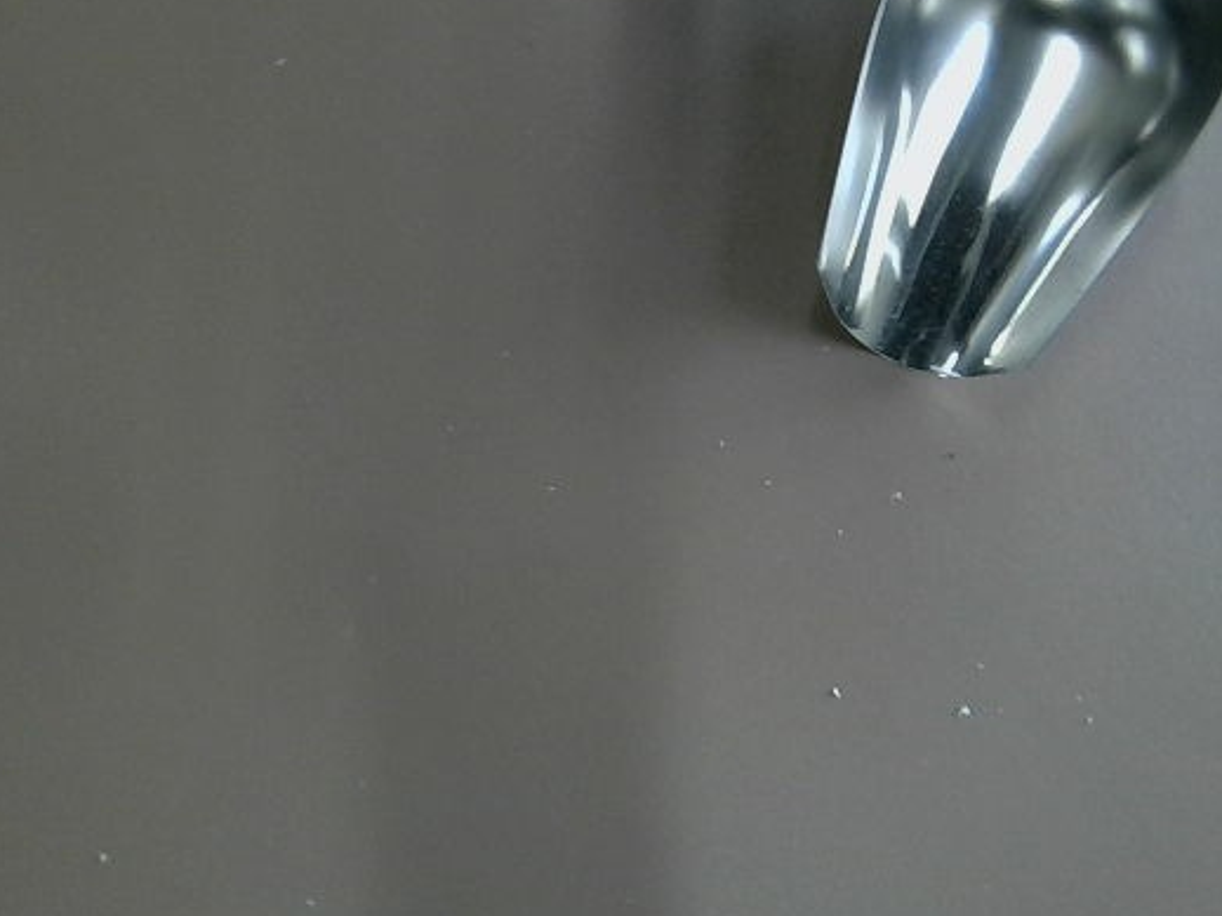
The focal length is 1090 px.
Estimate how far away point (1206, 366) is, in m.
0.337
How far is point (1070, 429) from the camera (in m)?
0.337
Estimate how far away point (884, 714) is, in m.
0.334
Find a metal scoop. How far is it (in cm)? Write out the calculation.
Position in the image: (1023, 116)
Edge pixels: (866, 56), (1195, 138)
Size in pixels = sqrt((1195 - 866)^2 + (138 - 56)^2) = 339 px
Actual size: about 9.4 cm
Depth = focal length * actual size / size in pixels = 1090 * 9.4 / 339 = 30.2 cm
